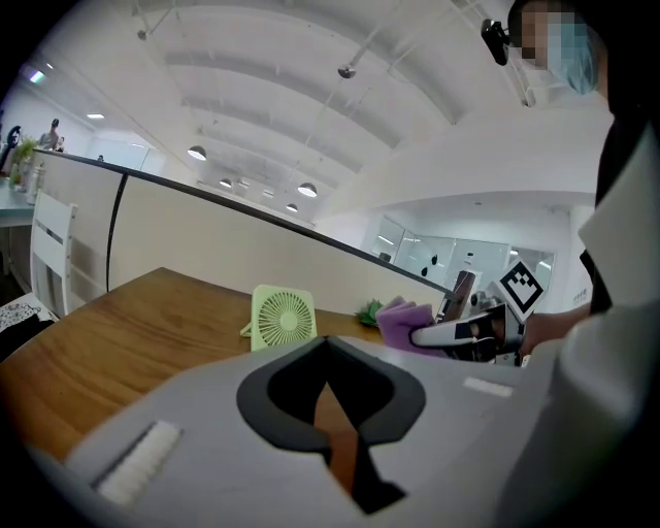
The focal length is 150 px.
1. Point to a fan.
[283, 318]
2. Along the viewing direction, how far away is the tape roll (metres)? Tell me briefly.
I'd need a view that shows the tape roll, and this one doesn't.
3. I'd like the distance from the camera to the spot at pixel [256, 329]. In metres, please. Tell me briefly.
The spot at pixel [256, 329] sits 0.23 meters from the camera.
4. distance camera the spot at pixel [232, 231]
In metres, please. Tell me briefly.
The range from the camera to the spot at pixel [232, 231] is 0.44 meters.
